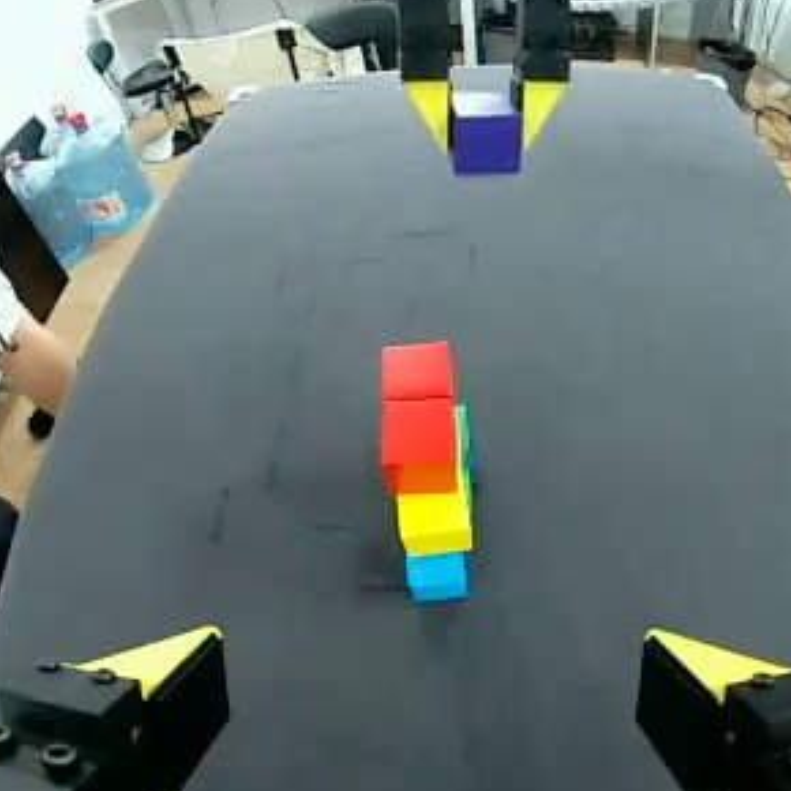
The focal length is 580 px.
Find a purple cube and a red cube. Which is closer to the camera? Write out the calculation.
Purple cube: pixel (486, 118), depth ≈ 22.4 cm
Red cube: pixel (413, 369), depth ≈ 25.6 cm
Compare the depths: 22.4 < 25.6
Closer to the camera: purple cube
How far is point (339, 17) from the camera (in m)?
1.340
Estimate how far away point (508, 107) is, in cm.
22.9
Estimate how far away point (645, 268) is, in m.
0.436
